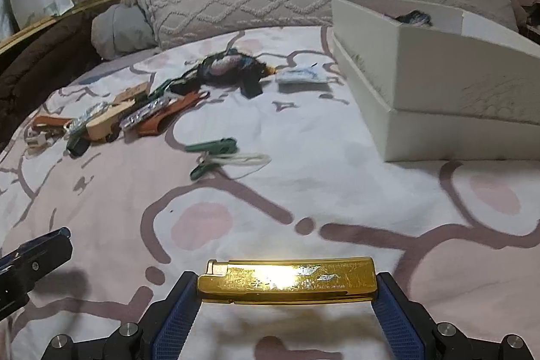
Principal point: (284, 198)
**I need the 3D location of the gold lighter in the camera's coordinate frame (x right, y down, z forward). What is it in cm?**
-0.3, 3.1, 10.5

